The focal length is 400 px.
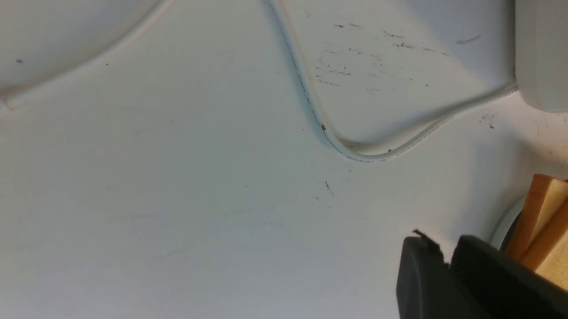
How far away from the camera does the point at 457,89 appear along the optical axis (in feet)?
1.131

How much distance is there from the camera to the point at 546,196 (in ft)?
1.104

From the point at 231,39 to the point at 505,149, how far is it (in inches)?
10.39

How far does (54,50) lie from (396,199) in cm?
27.3

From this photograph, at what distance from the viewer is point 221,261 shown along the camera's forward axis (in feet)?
0.987

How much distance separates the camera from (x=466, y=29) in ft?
1.116

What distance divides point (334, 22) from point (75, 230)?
0.236 meters

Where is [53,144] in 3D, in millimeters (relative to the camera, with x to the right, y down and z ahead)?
(-150, -13, 259)

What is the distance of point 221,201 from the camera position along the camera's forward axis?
0.969 ft

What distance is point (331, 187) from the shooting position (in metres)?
0.321

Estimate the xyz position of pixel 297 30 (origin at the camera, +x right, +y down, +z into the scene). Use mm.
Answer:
(8, -100, 298)

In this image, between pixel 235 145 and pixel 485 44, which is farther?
pixel 485 44

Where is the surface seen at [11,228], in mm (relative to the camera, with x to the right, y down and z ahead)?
(-176, 41, 258)

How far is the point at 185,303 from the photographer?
297 mm

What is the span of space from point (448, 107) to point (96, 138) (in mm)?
277

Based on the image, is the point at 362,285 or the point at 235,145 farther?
the point at 362,285

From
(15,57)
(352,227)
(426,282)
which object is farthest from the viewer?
(352,227)

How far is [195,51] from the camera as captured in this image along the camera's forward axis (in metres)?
0.278

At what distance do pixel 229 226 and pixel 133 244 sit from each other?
68mm

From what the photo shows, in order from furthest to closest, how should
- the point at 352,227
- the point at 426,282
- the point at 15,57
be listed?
the point at 352,227
the point at 15,57
the point at 426,282

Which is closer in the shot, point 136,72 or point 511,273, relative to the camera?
point 511,273

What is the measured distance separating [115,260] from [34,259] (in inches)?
1.94

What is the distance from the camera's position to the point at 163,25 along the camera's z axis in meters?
0.270
